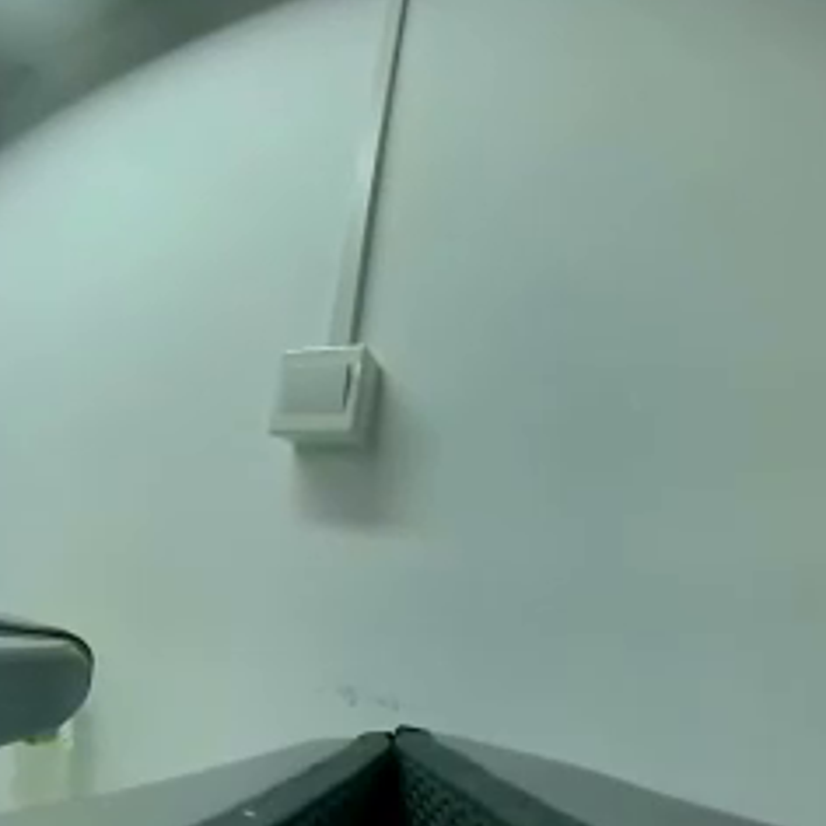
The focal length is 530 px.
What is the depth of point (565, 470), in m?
0.420
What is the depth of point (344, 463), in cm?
48.8
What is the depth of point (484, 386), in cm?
46.3
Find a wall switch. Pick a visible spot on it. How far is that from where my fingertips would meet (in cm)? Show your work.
Where the fingertips would meet: pixel (368, 703), depth ≈ 10.7 cm
Wall switch: pixel (316, 390), depth ≈ 46.8 cm
Ahead = object depth - fingertip depth = 46.8 - 10.7 = 36.1 cm
Right of the fingertips ≈ -6.9 cm
Down from the fingertips ≈ -11.0 cm
Distance = sqrt(ahead^2 + right^2 + down^2) = sqrt(36.1^2 + (-6.9)^2 + (-11.0)^2) = 38.4 cm
